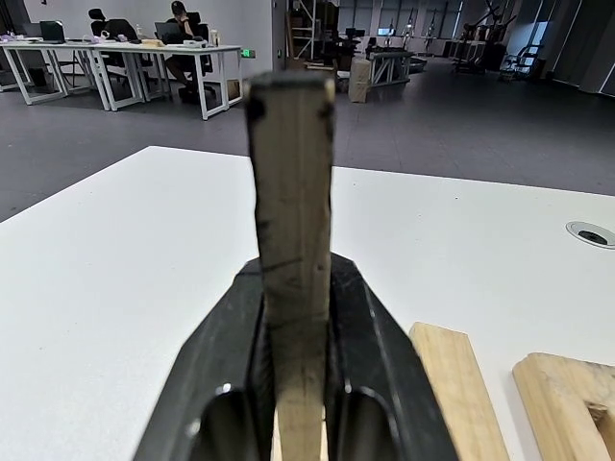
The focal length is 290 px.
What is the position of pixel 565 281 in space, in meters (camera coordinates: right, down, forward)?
(0.258, 0.036, 0.290)

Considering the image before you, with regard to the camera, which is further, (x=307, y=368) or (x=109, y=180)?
(x=109, y=180)

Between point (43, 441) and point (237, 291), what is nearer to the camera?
point (237, 291)

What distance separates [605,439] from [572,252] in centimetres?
23.4

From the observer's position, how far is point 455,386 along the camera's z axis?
182 millimetres

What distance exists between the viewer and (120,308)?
25.5 cm

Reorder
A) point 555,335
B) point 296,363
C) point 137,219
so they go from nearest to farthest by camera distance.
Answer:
point 296,363 < point 555,335 < point 137,219

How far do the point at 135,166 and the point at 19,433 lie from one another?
0.422 metres

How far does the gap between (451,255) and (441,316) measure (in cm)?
9.3

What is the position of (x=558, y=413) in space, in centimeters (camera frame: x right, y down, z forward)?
(14.0, 9.3, 16.0)

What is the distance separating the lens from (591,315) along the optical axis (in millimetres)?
256

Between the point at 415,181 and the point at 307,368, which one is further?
the point at 415,181

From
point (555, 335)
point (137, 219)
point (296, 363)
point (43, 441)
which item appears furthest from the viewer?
point (137, 219)

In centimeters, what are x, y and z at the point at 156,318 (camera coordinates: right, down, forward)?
(-12.8, 6.2, 24.9)

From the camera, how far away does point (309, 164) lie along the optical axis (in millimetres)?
53

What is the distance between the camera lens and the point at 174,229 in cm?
35.7

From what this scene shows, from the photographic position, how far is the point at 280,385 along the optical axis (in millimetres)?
68

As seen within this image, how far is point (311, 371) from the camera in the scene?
66 millimetres

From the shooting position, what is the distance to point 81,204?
1.282ft

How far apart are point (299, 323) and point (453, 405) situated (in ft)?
0.530

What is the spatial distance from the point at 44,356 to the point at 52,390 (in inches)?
1.31

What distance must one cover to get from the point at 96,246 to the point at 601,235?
0.591 metres

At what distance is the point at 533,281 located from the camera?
0.951ft
